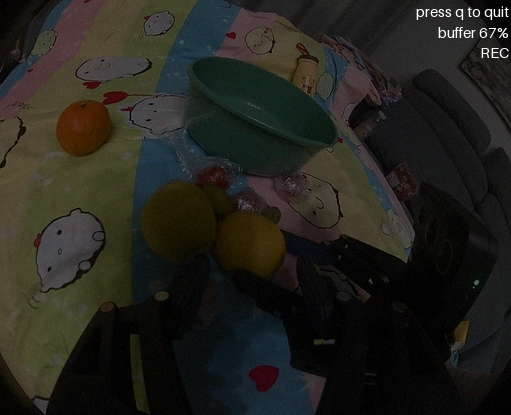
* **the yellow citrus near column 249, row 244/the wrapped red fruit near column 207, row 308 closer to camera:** the wrapped red fruit
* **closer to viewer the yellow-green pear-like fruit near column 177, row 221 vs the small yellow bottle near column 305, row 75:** the yellow-green pear-like fruit
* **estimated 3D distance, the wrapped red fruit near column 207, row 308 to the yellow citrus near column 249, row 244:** 5 centimeters
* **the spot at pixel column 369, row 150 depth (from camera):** 71 centimeters
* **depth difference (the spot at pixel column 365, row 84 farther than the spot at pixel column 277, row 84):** 28 centimeters
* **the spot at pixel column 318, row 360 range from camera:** 7 centimeters
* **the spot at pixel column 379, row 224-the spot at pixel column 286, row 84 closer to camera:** the spot at pixel column 286, row 84
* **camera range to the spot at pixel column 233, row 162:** 19 centimeters
